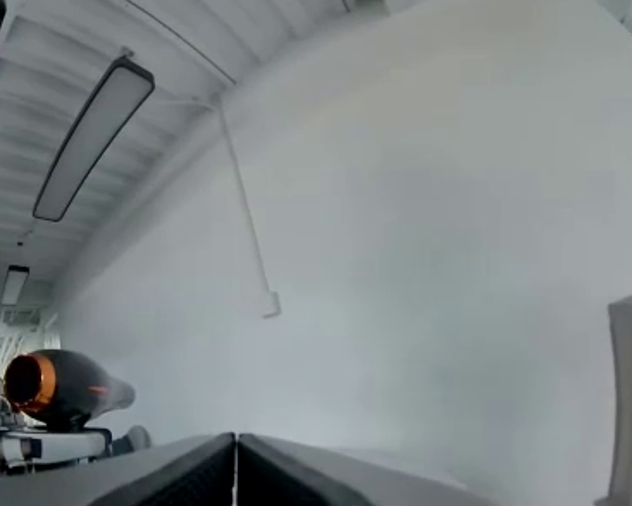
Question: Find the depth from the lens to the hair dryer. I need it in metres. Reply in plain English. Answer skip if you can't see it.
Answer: Estimated at 0.14 m.

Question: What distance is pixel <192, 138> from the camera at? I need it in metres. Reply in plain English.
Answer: Around 1.42 m.

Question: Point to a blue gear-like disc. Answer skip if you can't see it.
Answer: skip

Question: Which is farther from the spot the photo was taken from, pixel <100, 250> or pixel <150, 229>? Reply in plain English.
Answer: Pixel <100, 250> sits farther back.

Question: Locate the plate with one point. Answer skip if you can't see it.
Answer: skip

